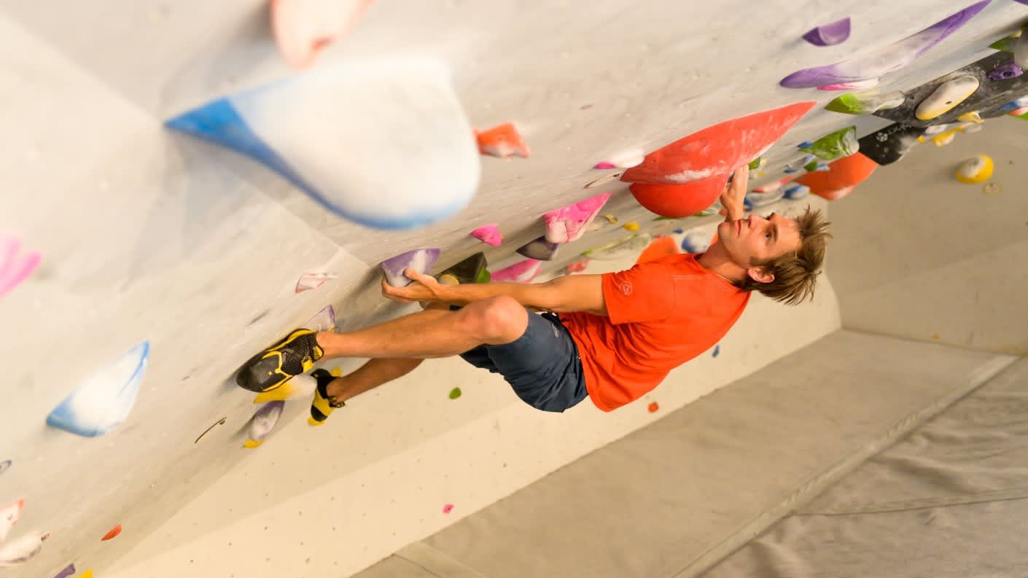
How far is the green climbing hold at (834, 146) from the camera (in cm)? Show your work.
Edges: (804, 150), (856, 133)
Actual span ≈ 13.0 cm
Apparent span = √((856 − 804)² + (150 − 133)²) = 55 px
Focal length ≈ 890 px
Distance = focal length × actual span / apparent span = 890 × 13.0 / 55 = 210.4 cm
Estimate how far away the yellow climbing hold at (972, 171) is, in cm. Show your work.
Edges: (955, 178), (994, 164)
Actual span ≈ 16.8 cm
Apparent span = √((994 − 955)² + (178 − 164)²) = 41 px
Distance = focal length × actual span / apparent span = 890 × 16.8 / 41 = 364.7 cm
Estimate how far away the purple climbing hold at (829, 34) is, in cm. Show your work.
Edges: (801, 38), (850, 23)
Actual span ≈ 5.6 cm
Apparent span = √((850 − 801)² + (38 − 23)²) = 51 px
Distance = focal length × actual span / apparent span = 890 × 5.6 / 51 = 97.7 cm
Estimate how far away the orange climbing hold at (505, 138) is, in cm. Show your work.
Edges: (476, 141), (525, 141)
Actual span ≈ 4.8 cm
Apparent span = 525 − 476 = 49 px
Distance = focal length × actual span / apparent span = 890 × 4.8 / 49 = 87.2 cm
